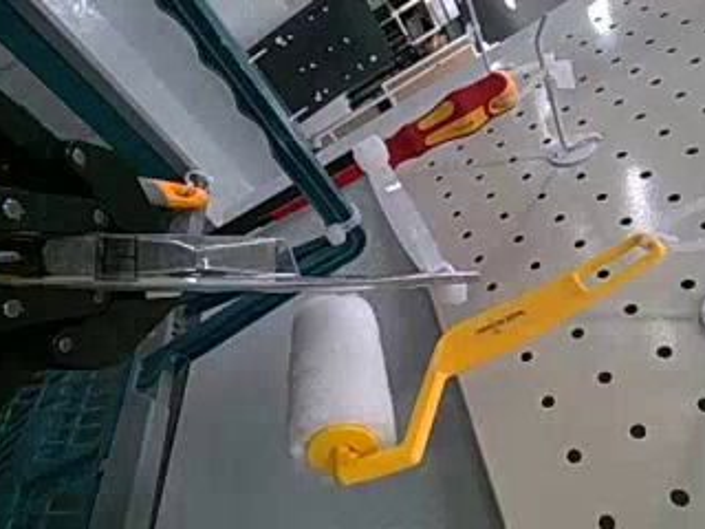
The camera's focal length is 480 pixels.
**Question:** Given pixel x=351, y=347 and pixel x=351, y=104, return the one farther from the camera.
**Answer:** Pixel x=351, y=104.

**Question:** So how far away from us is pixel x=91, y=428 in this picture? Round it.
**Answer:** ~9 in.

**Question:** What is the distance between the camera and pixel x=232, y=411? Round it.
**Answer:** ~16 in.

**Question:** Depth to pixel x=234, y=23, please. Round it.
**Answer:** ~172 in.

**Question:** Which is further into the scene, pixel x=161, y=342 or pixel x=335, y=128?
**Answer:** Pixel x=335, y=128.

